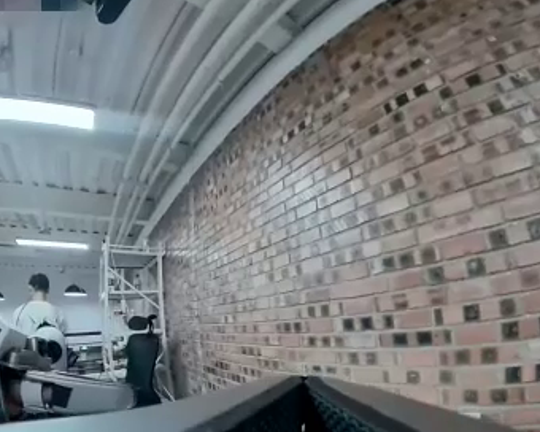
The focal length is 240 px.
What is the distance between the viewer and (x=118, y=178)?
10.211 ft

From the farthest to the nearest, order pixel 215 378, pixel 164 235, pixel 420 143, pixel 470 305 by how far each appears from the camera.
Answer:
1. pixel 164 235
2. pixel 215 378
3. pixel 420 143
4. pixel 470 305

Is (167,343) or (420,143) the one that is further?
(167,343)

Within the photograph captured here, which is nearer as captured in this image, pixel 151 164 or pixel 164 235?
pixel 151 164

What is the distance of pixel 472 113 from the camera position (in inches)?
21.62

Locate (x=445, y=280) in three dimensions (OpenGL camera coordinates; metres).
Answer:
(0.479, -0.162, -0.534)

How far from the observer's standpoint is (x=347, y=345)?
2.400 ft

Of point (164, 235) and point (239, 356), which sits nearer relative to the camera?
point (239, 356)

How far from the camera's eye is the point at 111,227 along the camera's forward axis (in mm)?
3453

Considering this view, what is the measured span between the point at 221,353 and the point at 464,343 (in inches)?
54.30

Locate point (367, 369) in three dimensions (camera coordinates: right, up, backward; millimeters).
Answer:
(318, -506, -648)

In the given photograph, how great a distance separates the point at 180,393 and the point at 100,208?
2779 millimetres

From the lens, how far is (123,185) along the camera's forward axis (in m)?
2.521

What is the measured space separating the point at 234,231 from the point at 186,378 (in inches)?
58.85

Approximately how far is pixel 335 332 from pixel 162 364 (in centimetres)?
234.5

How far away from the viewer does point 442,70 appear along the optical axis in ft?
2.096

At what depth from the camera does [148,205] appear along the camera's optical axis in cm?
351.4

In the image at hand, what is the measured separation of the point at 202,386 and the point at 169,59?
99.95 inches

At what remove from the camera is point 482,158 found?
515mm

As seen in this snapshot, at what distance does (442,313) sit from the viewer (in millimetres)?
517

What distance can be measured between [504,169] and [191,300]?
6.687 feet

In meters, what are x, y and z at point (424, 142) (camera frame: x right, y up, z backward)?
(0.472, 0.249, -0.659)

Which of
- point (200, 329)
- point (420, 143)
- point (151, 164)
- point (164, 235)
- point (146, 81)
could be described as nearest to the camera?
point (420, 143)
